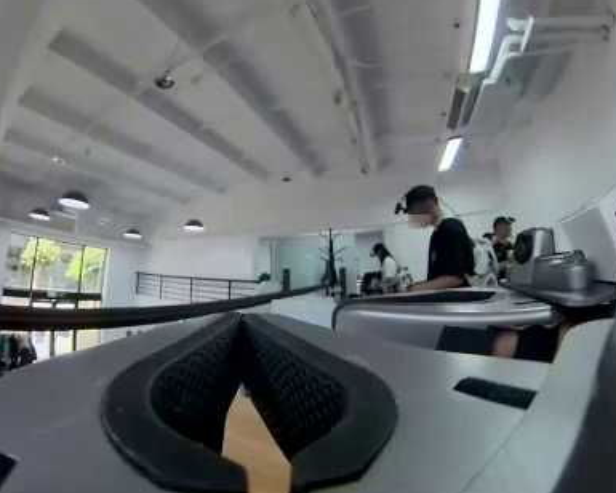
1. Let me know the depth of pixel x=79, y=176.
Around 369.7 cm
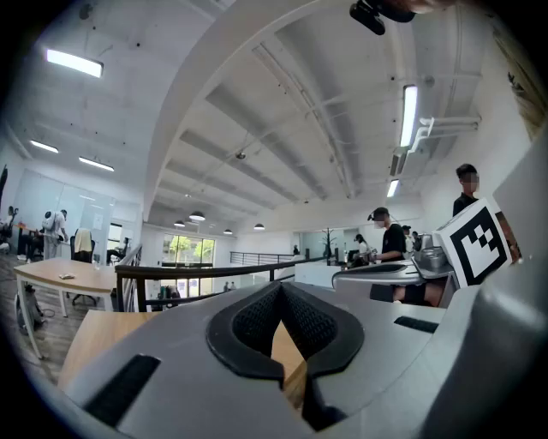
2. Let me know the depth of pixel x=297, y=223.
Around 597.3 cm
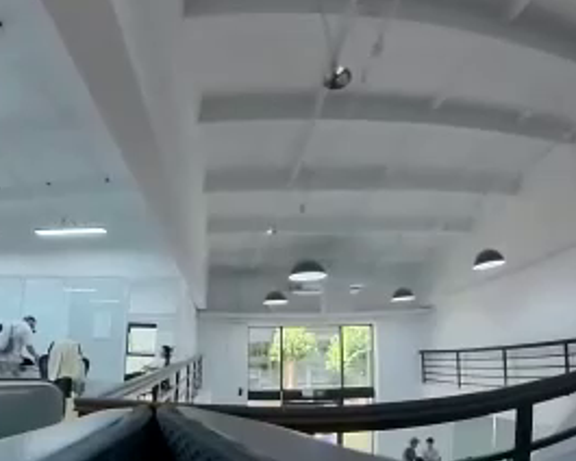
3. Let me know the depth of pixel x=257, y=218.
Around 586.2 cm
